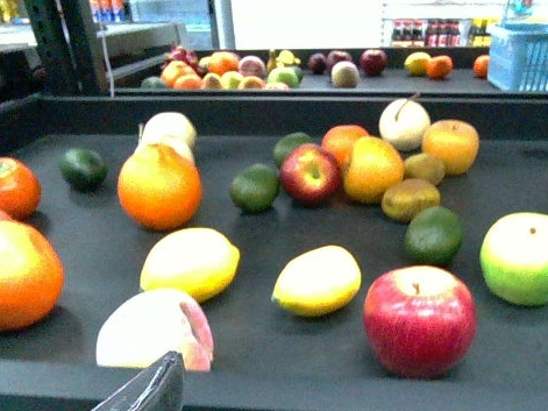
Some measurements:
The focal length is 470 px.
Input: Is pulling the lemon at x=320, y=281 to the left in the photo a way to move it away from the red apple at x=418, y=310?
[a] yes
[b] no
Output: a
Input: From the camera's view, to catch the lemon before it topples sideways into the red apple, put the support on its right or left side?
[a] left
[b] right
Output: b
